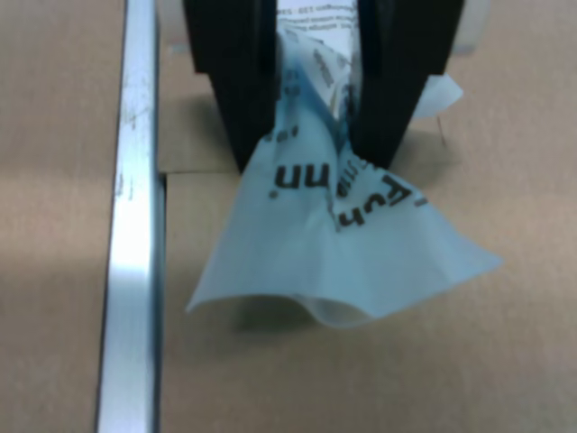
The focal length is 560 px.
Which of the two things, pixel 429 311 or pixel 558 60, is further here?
pixel 558 60

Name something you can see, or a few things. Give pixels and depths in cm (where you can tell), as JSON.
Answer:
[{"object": "cotton packet", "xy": [334, 234]}, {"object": "metal rail", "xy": [136, 226], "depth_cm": 12.9}]

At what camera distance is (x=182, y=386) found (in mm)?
113

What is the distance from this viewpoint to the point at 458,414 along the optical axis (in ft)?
0.377

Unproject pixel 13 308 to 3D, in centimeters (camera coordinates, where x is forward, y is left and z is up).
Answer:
(11.8, 5.8, -2.0)

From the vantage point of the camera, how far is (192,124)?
0.142 metres

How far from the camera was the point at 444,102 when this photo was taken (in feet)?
0.483

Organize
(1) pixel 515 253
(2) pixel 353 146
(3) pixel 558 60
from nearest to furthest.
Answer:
1. (2) pixel 353 146
2. (1) pixel 515 253
3. (3) pixel 558 60

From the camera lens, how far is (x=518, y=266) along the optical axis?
0.430 ft

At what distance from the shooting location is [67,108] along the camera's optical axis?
142 millimetres

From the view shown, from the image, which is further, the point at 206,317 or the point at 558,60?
the point at 558,60

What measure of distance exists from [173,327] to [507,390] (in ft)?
0.235

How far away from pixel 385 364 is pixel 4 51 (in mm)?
125

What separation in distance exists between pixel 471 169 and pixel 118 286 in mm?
90

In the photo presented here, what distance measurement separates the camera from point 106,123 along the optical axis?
0.462 feet

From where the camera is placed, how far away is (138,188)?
13.3 centimetres

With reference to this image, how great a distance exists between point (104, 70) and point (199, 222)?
0.052m

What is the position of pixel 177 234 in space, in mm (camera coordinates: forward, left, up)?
(128, 26, -4)
